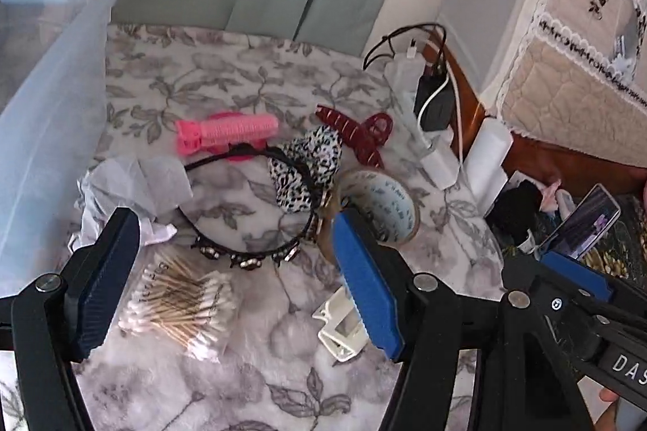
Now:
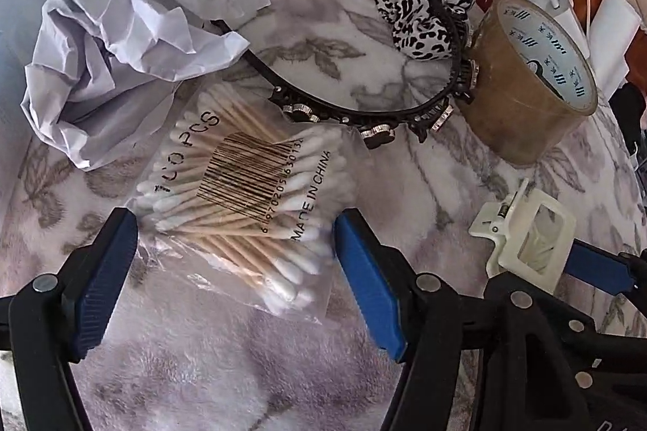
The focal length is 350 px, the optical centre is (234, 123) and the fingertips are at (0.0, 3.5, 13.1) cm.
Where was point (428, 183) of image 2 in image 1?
[285, 288]
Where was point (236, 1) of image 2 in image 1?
[174, 200]
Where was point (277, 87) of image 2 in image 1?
[198, 237]
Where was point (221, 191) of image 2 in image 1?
[170, 303]
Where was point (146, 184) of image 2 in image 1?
[134, 301]
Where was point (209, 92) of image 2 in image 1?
[160, 253]
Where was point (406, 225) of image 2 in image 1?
[268, 312]
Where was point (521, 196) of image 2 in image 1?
[340, 297]
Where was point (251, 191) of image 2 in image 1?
[184, 303]
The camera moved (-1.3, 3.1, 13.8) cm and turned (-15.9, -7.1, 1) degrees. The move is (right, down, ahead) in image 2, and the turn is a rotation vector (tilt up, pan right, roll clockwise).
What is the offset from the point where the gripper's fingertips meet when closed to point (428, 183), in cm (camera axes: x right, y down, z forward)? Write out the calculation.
Same point in image 1: (285, 288)
Lens distortion: too large to triangulate
Estimated depth ≈ 14.2 cm
Right of the camera ≈ 9.0 cm
Down from the camera ≈ 2.7 cm
Offset = (right, down, depth) − fingertips = (9.0, 2.7, 14.2) − (0.0, 3.5, 13.1) = (9.0, -0.8, 1.1) cm
Between the fingers? no
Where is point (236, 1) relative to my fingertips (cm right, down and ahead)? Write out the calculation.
Same point in image 1: (174, 200)
Lens distortion: too large to triangulate
Estimated depth ≈ 12.8 cm
Right of the camera ≈ 0.1 cm
Down from the camera ≈ -4.7 cm
Offset = (right, down, depth) − fingertips = (0.1, -4.7, 12.8) − (0.0, 3.5, 13.1) = (0.1, -8.2, -0.3) cm
Between the fingers? no
